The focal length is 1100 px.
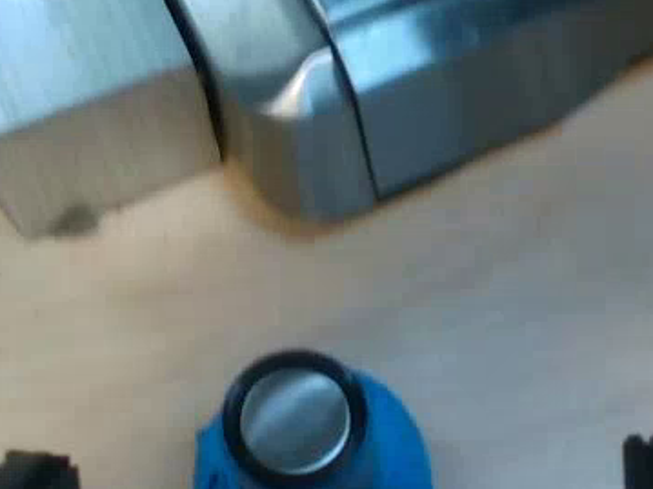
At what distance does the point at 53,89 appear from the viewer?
226 millimetres

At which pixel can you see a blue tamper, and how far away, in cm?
[311,480], 17.6 cm

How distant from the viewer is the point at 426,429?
24.8cm

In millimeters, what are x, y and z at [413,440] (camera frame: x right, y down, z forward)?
(19, 42, 234)

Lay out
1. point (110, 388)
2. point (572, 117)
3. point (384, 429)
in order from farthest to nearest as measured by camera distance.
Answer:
point (572, 117) → point (110, 388) → point (384, 429)

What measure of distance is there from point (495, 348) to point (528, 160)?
0.162 ft

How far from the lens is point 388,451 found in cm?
22.8

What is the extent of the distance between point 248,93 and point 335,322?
62 mm

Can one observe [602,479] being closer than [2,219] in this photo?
Yes

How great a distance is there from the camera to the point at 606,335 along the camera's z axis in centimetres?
25.5

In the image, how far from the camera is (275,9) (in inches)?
8.95

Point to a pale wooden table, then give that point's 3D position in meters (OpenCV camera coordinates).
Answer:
[606, 235], at (0.067, -0.002, 0.265)

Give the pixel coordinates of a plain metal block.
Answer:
(24,17)

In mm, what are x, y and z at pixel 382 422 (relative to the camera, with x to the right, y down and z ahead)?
(12, 38, 232)

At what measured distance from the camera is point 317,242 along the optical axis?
0.266 metres

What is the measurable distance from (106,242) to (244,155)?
4.7 cm

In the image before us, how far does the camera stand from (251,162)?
9.52 inches

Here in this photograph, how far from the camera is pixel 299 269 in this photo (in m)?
0.264

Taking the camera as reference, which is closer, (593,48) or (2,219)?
(593,48)

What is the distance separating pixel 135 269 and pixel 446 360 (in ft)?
0.254
